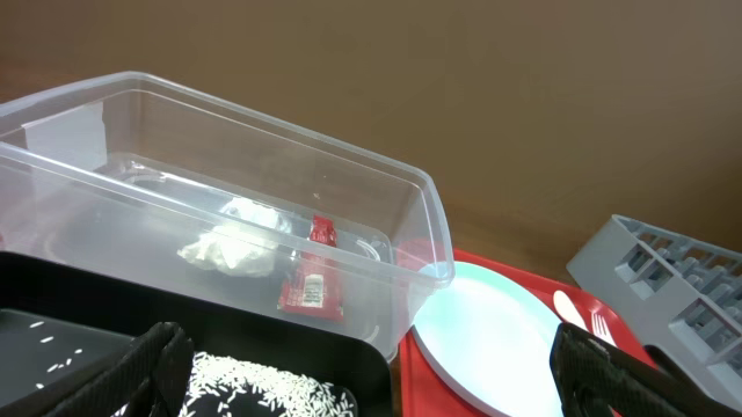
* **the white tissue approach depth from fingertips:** 134 millimeters
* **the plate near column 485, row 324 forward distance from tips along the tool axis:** 219 millimeters
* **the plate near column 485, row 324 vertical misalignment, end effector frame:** 200 millimeters down
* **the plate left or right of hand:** right
